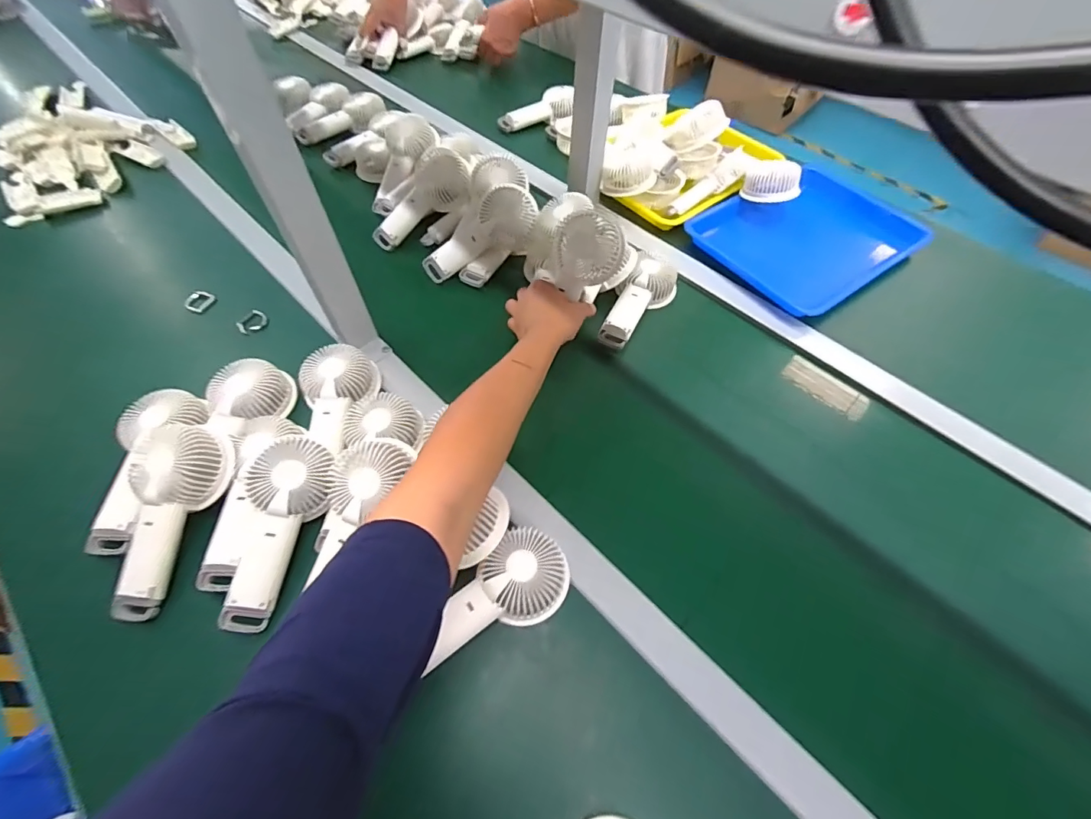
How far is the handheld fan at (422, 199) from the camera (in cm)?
70.9
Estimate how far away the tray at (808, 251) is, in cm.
74.7
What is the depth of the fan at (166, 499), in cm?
44.6
